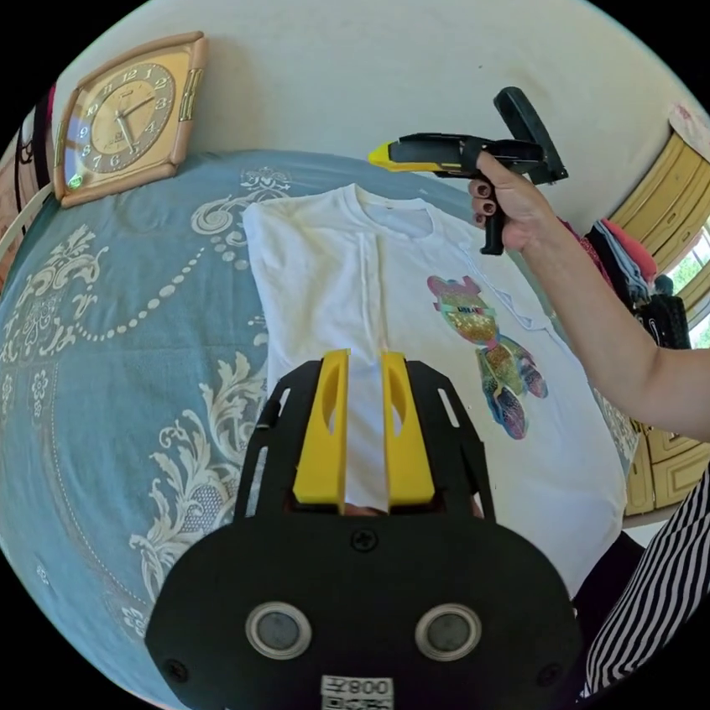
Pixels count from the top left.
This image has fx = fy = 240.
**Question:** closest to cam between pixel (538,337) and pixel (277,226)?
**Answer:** pixel (277,226)

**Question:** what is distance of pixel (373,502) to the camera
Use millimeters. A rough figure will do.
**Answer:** 173

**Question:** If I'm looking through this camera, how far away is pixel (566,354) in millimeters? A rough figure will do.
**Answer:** 370

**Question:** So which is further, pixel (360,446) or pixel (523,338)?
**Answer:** pixel (523,338)

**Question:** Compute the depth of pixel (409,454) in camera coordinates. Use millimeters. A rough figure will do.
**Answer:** 71

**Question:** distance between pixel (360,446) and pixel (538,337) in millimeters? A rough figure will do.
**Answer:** 391

